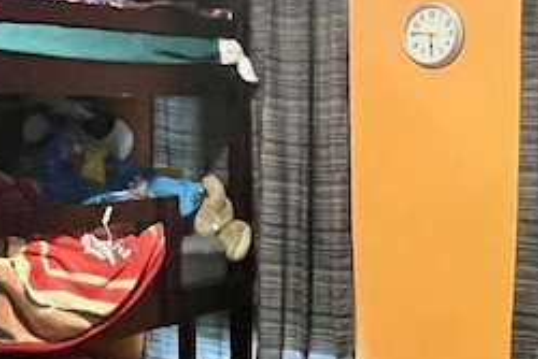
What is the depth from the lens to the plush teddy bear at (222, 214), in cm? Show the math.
Edge pixels: (200, 181), (247, 256)
True size across the view ≈ 28.7 cm
Apparent size = sqrt((247 - 200)^2 + (256 - 181)^2) = 89 px
Focal length ≈ 1100 px
Distance from the camera = focal length * true size / apparent size = 1100 * 28.7 / 89 = 354.7 cm
